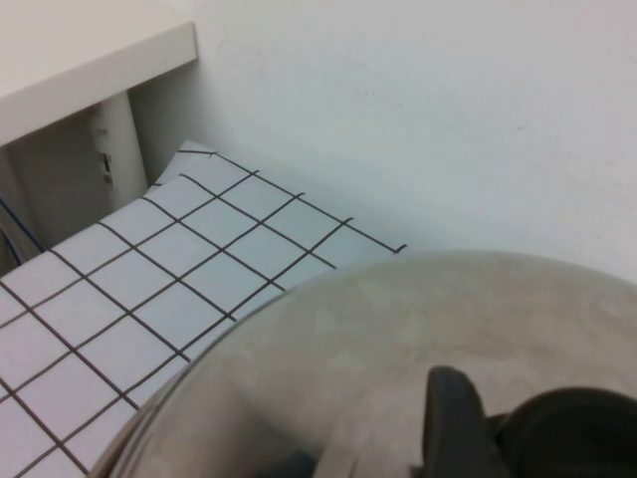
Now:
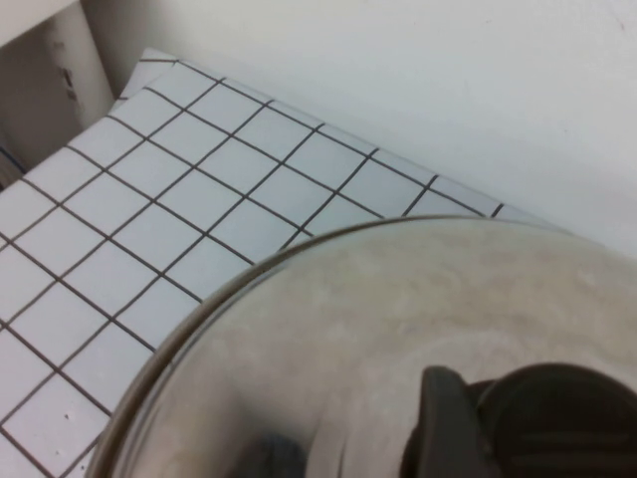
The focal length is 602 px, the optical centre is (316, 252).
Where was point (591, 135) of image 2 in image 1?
[626, 241]
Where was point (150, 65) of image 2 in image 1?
[188, 155]
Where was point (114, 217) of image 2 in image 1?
[138, 293]
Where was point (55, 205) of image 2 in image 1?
[79, 277]
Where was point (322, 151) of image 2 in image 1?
[350, 244]
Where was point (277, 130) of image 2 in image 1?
[306, 221]
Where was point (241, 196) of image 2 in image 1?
[266, 281]
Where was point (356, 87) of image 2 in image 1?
[387, 184]
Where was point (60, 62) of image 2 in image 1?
[101, 147]
